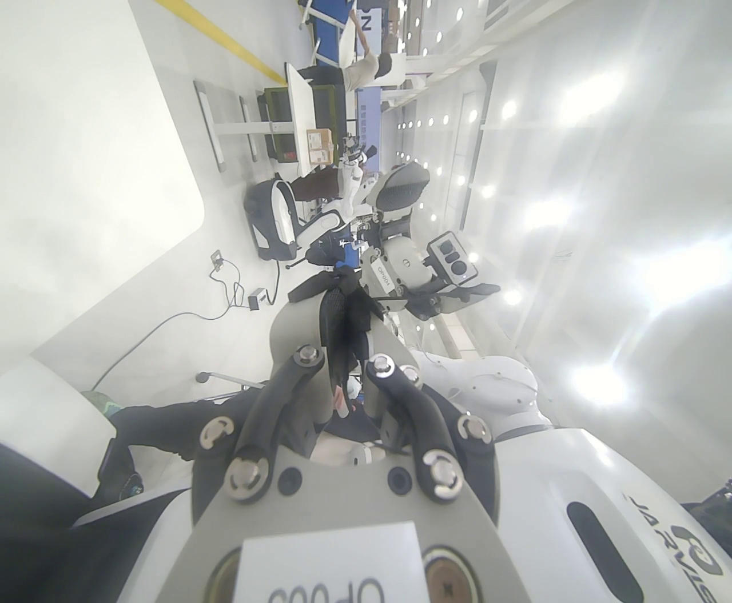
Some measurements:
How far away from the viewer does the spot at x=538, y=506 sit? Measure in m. approximately 0.27 metres
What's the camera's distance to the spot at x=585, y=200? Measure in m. approximately 3.08 metres
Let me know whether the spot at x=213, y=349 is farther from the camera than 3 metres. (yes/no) no
